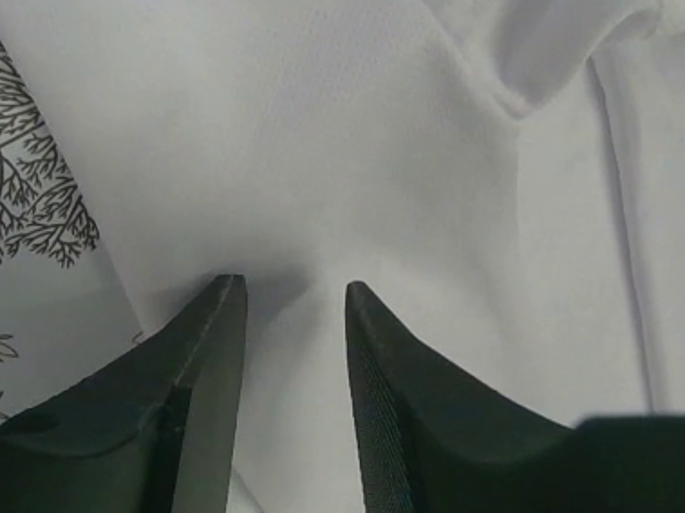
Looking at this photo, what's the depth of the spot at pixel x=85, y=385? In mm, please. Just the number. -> 88
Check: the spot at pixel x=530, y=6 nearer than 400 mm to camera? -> Yes.
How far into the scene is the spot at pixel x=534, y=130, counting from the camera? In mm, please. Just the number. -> 187
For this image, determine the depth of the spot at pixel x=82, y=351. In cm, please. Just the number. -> 14.0
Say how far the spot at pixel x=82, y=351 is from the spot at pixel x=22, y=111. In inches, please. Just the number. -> 1.9
